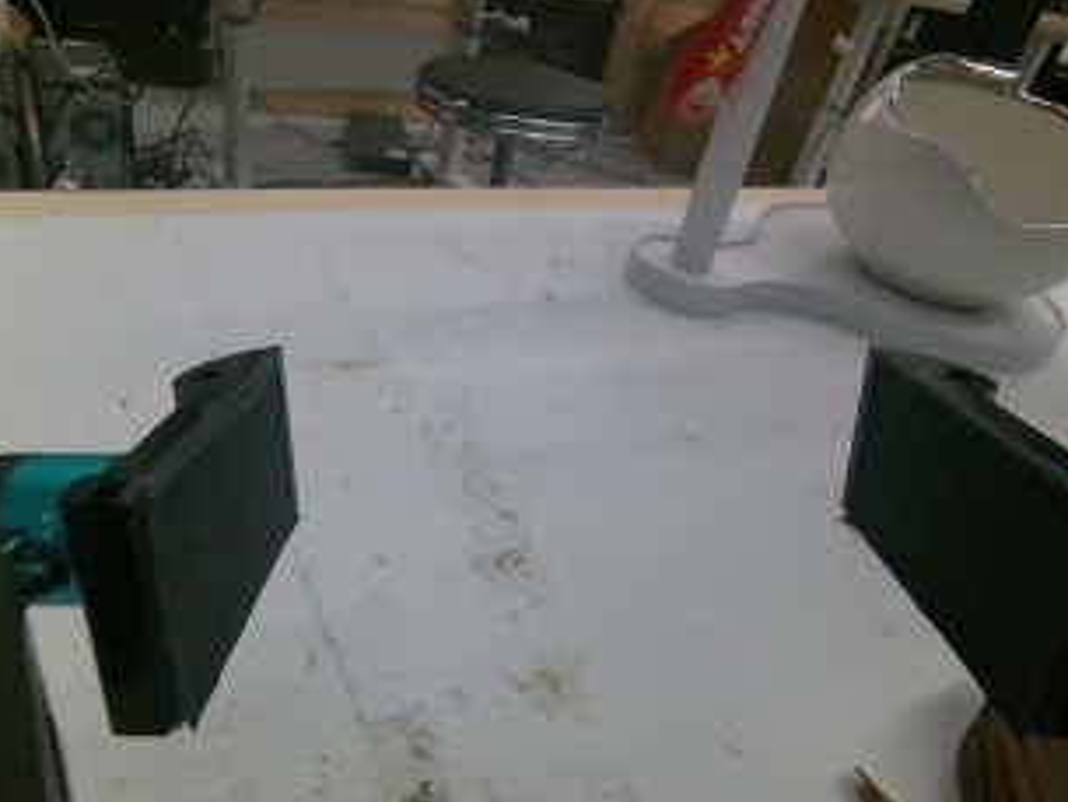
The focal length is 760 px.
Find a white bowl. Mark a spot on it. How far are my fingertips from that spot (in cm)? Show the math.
Where the fingertips would meet: at (569, 435), depth ≈ 11.4 cm
White bowl: at (982, 201), depth ≈ 33.2 cm
Forward = object depth - fingertip depth = 33.2 - 11.4 = 21.8 cm
Right of the fingertips ≈ 20.0 cm
Down from the fingertips ≈ -8.8 cm
Total distance = sqrt(forward^2 + right^2 + down^2) = sqrt(21.8^2 + 20.0^2 + (-8.8)^2) = 30.9 cm
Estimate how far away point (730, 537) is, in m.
0.235
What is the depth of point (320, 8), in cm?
206.7
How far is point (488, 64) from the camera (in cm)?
126.3
